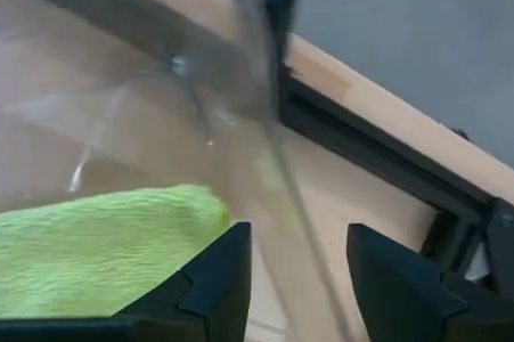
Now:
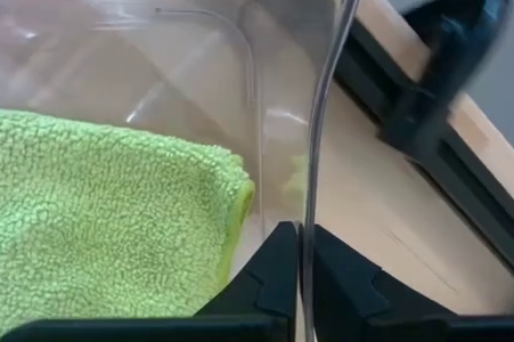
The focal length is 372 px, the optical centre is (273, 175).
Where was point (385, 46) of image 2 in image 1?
[213, 25]
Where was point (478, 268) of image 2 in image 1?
[379, 200]
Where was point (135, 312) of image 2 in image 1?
hidden
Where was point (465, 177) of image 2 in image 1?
[329, 121]
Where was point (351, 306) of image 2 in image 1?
on the gripper
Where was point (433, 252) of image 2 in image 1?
[333, 198]
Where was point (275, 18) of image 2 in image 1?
[105, 30]
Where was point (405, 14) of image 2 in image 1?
out of view
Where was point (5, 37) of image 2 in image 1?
out of view
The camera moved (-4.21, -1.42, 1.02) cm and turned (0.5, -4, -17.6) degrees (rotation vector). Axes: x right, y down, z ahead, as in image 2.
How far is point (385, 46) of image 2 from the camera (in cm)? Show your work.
Match in image 1: (213, 25)
Lens distortion: small
Corrected for the turn = (213, 25) rotated by (-0.5, 4, 17.6) degrees = (286, 22)
Shift in x = 286 - 385 = -99 px
Pixels from centre = 286 - 273 = 13 px
Depth = (focal length * move right - pixels from centre * move ahead) / shift = (372 * (-4.21) - 13 * 1.02) / (-99) = (-1566.12 - 13.26) / (-99) = -1579.38 / (-99) = 16.0 cm
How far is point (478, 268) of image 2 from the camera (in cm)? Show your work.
Match in image 1: (379, 200)
Lens distortion: small
Corrected for the turn = (379, 200) rotated by (-0.5, 4, 17.6) degrees = (394, 239)
Shift in x = 394 - 478 = -84 px
Pixels from centre = 394 - 273 = 121 px
Depth = (focal length * move right - pixels from centre * move ahead) / shift = (372 * (-4.21) - 121 * 1.02) / (-84) = (-1566.12 - 123.42) / (-84) = -1689.54 / (-84) = 20.1 cm
